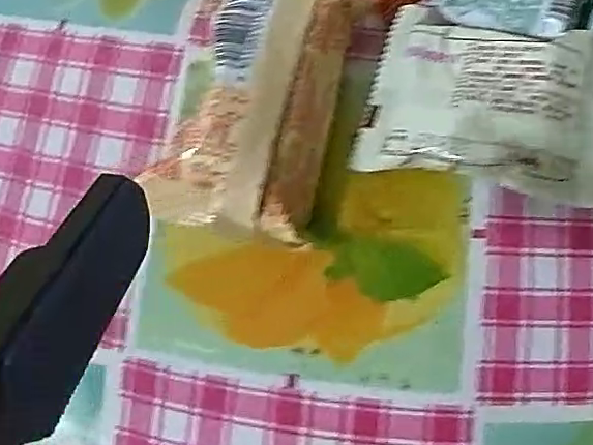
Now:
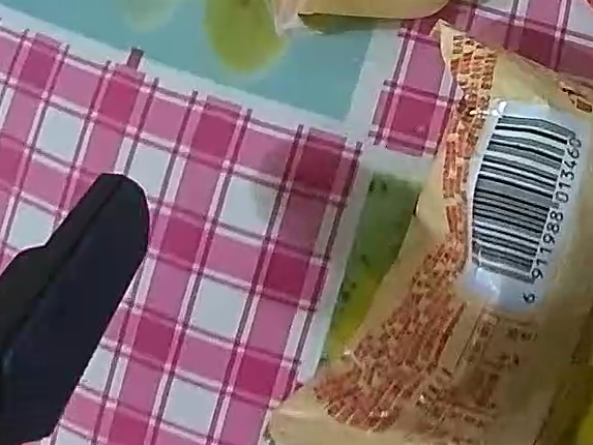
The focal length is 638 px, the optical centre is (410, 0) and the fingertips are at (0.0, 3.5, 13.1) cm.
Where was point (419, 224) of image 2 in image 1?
[211, 77]
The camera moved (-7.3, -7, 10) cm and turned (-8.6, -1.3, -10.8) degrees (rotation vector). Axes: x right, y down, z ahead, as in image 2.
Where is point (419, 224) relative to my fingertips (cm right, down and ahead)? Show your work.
In image 1: (211, 77)
Lens distortion: small
With the camera's turn undone = (211, 77) rotated by (8.6, 1.3, 10.8) degrees = (225, -56)
Parallax in y = -56 - 224 = -280 px
Pixels from centre = -56 - 0 = -56 px
Depth = (focal length · move down - pixels from centre · move ahead) / parallax = (638 · (-7) - (-56) · 10) / (-280) = (-4466 - (-560)) / (-280) = -3906 / (-280) = 13.9 cm
Right of the camera ≈ 0.2 cm
Down from the camera ≈ 5.1 cm
Offset = (right, down, depth) - fingertips = (0.2, 5.1, 13.9) - (0.0, 3.5, 13.1) = (0.2, 1.6, 0.8) cm
Between the fingers? no
